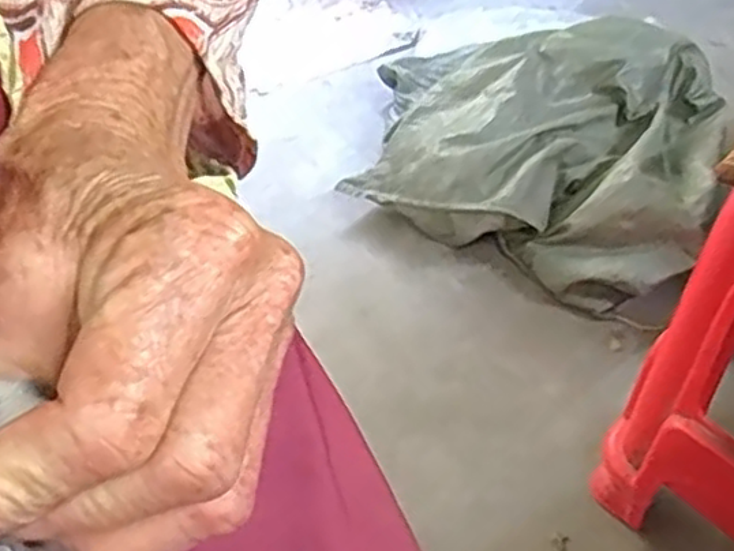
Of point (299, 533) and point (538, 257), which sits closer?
point (299, 533)

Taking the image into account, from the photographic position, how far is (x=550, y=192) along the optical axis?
1.231 m

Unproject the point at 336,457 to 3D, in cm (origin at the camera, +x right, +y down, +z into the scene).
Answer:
(-1.0, 6.4, 29.3)

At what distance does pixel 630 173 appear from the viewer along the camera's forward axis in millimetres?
1235

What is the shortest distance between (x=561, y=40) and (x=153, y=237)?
52.58 inches

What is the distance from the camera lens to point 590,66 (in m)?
1.385

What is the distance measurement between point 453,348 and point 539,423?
175 millimetres

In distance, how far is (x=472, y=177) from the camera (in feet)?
4.081

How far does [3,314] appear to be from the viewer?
0.175 metres

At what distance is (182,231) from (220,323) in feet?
0.070

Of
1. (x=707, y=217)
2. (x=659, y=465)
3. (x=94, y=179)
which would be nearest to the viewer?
(x=94, y=179)

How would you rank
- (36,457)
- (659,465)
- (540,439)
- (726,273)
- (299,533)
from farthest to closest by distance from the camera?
(540,439)
(659,465)
(726,273)
(299,533)
(36,457)

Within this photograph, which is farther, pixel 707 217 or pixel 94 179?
pixel 707 217

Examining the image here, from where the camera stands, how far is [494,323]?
3.960ft

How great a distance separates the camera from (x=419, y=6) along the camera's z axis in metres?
1.932

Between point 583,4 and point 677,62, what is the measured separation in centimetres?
53.7

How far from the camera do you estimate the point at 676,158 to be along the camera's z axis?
4.305 feet

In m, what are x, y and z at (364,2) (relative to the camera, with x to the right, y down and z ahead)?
(-0.003, -0.631, 1.933)

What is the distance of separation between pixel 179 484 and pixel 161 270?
0.042 m

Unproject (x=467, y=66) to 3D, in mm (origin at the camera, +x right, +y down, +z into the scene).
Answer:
(175, -364, 1449)

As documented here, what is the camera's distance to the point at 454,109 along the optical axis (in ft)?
4.524

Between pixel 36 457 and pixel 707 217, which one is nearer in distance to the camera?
pixel 36 457

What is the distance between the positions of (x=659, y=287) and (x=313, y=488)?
1004mm
